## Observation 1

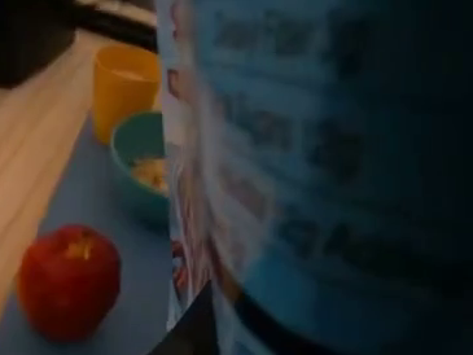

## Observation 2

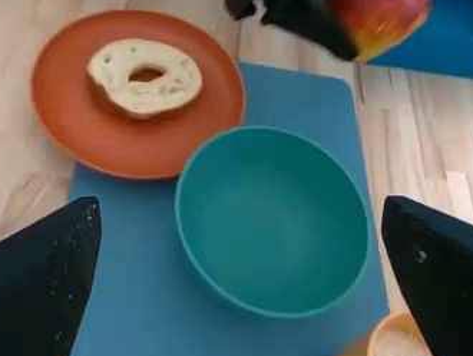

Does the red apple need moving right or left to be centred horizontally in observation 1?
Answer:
right
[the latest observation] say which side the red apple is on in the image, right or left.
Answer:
right
